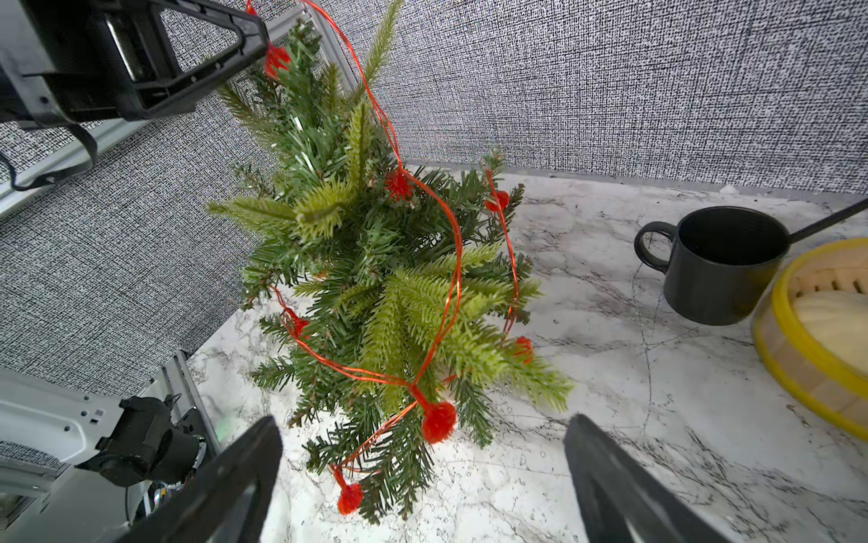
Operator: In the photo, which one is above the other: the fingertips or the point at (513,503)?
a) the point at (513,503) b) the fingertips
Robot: b
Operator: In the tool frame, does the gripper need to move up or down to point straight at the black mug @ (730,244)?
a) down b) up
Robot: a
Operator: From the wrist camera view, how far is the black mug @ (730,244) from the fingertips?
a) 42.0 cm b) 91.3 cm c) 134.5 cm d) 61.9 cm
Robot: a
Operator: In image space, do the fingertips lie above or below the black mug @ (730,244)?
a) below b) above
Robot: a
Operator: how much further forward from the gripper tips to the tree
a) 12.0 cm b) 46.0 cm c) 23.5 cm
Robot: a
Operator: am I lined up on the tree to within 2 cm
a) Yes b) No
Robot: b
